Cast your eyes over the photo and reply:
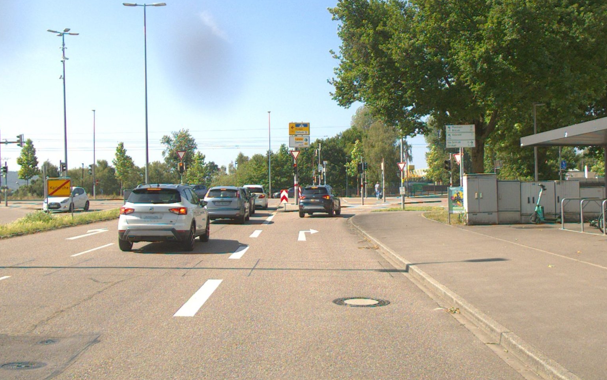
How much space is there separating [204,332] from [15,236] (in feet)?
47.2

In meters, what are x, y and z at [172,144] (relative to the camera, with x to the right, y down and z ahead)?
(-10.31, -3.39, 50.57)

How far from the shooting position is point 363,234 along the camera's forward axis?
20.6m

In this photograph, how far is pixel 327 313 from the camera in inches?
311

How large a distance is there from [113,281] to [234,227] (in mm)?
13638

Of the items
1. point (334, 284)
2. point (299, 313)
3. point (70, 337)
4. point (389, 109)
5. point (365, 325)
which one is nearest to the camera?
point (70, 337)

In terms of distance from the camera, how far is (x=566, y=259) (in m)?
11.4

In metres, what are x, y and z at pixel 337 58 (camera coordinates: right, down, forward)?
(1.45, -5.40, 27.48)

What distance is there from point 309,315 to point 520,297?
2.70 m

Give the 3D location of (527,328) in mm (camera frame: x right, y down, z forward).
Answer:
(2287, 1340, 6439)

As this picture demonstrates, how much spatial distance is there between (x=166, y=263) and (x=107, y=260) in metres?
1.47

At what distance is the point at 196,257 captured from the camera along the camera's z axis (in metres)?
14.0

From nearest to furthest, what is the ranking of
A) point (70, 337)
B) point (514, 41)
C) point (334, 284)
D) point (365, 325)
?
point (70, 337) < point (365, 325) < point (334, 284) < point (514, 41)

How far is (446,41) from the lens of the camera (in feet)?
71.0

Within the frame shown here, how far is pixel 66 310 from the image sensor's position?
321 inches

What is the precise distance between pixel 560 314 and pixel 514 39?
14.8 metres

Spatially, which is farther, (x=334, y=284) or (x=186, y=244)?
(x=186, y=244)

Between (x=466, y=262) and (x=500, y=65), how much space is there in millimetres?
10240

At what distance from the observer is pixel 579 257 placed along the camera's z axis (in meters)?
11.7

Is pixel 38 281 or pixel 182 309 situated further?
pixel 38 281

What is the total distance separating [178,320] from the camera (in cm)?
741

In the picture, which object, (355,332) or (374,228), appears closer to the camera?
(355,332)

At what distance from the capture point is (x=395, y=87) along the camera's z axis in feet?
83.7
